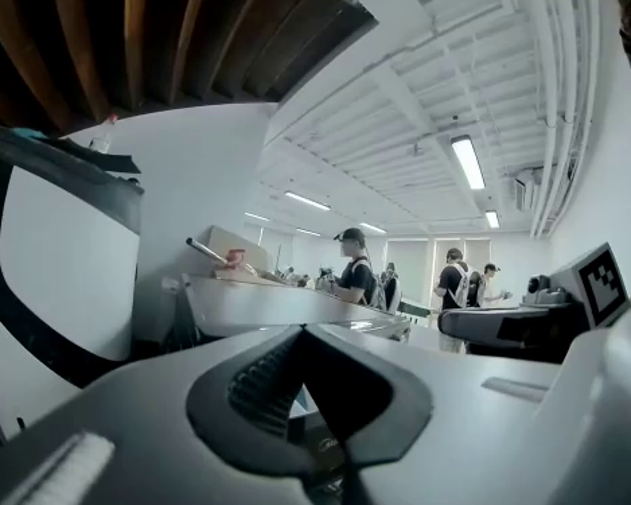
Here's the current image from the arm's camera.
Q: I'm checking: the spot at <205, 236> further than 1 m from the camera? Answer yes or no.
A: yes
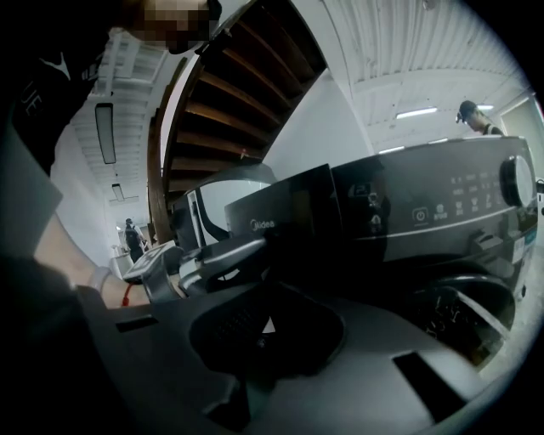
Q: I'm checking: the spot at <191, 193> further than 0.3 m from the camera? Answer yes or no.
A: yes
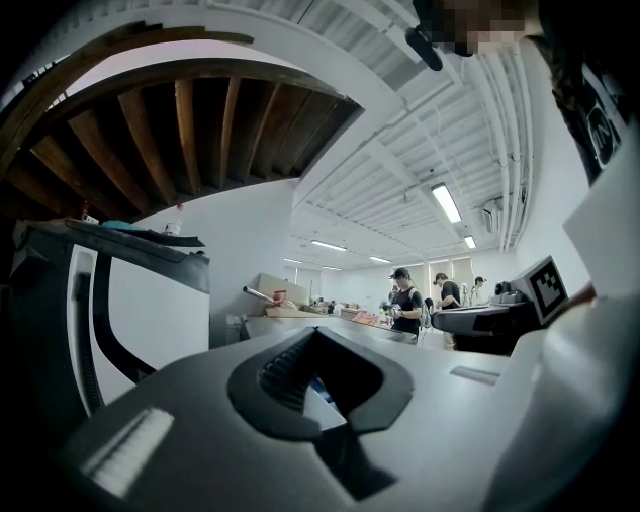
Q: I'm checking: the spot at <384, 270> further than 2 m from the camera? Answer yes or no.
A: yes
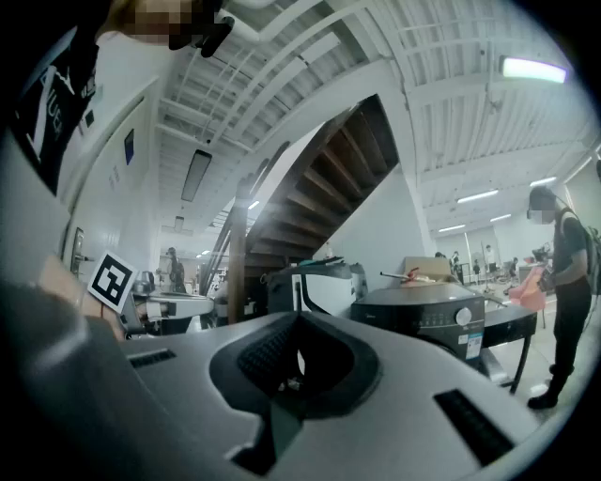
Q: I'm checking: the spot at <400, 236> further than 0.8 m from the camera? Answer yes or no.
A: yes
